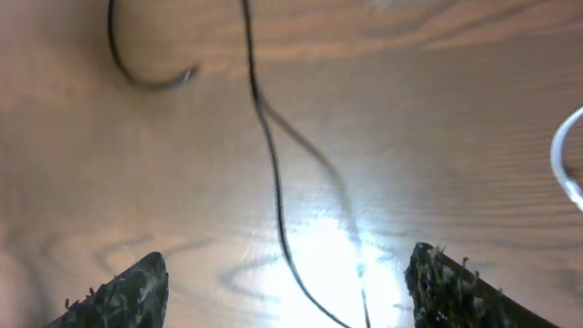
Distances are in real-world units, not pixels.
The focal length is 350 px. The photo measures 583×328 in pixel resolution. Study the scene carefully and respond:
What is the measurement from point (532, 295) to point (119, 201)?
17.21 inches

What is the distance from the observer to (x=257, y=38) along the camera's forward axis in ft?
1.111

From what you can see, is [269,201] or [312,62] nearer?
[312,62]

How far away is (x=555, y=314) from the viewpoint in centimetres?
28.5

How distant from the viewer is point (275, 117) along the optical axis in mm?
344

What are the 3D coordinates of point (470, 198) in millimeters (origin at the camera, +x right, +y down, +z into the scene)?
(148, 28, 294)

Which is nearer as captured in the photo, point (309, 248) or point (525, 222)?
point (525, 222)

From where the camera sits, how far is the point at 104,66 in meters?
0.409

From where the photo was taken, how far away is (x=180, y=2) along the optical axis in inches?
14.30

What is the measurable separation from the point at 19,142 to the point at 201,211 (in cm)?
31.5

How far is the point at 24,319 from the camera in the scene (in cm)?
53.3

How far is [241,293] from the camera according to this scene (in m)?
0.386

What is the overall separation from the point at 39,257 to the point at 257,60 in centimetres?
44.4

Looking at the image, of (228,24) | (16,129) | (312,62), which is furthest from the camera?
(16,129)

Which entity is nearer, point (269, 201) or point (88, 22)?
point (269, 201)

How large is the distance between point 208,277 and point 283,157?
170 millimetres

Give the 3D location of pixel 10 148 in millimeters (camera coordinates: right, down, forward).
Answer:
(-412, -22, 492)

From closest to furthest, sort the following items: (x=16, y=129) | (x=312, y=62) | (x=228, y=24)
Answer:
(x=312, y=62), (x=228, y=24), (x=16, y=129)

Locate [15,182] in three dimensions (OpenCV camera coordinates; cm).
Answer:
(-40.7, 2.7, 49.7)

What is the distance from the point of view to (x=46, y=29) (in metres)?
0.435

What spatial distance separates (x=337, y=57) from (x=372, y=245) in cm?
17.6

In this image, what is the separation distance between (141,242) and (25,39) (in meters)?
0.319

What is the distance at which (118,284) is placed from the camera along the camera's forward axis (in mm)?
71
